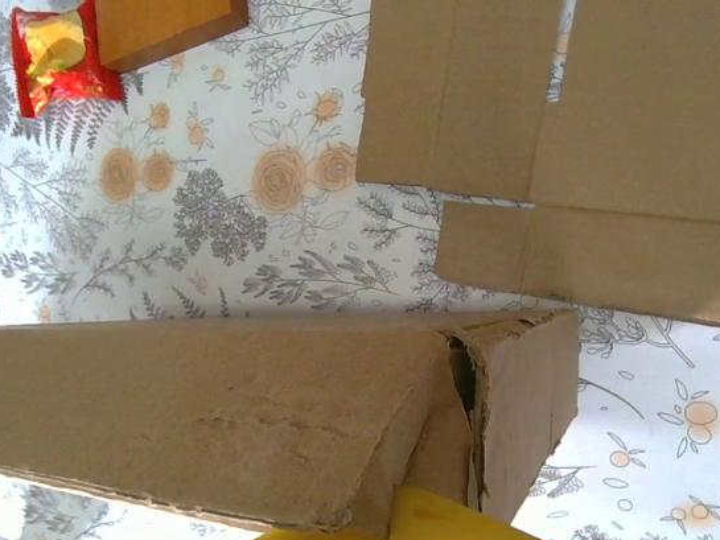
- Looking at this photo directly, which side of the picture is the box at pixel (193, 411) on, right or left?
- left
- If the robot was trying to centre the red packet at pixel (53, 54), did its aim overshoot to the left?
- no
